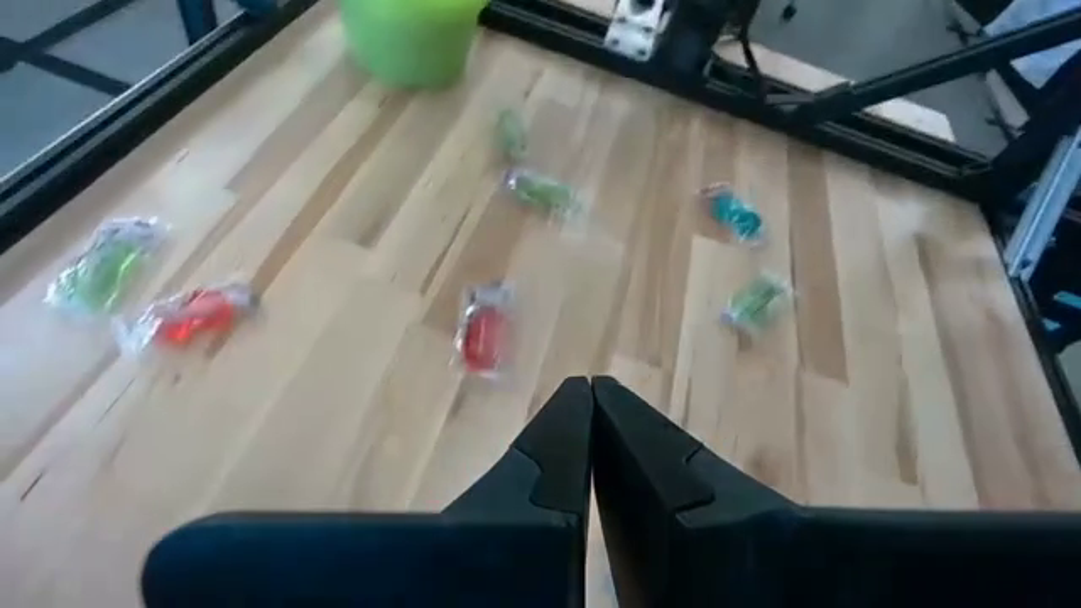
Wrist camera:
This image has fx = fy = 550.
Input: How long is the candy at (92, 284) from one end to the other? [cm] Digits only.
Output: 7.3
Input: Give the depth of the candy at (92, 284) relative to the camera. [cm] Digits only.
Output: 31.3
